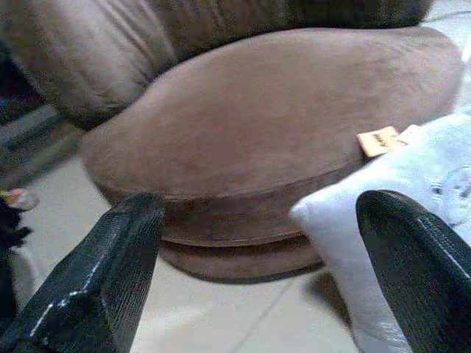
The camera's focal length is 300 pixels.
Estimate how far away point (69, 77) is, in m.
0.54
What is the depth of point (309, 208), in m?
0.36
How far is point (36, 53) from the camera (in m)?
0.52
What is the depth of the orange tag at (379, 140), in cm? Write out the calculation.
Physical size ≈ 5.0 cm
Edges: (361, 147), (397, 135)
Size in pixels = √((397 - 361)² + (147 - 135)²) = 38 px
Distance from the camera = focal length · physical size / size in pixels = 300 · 5.0 / 38 = 39.5 cm
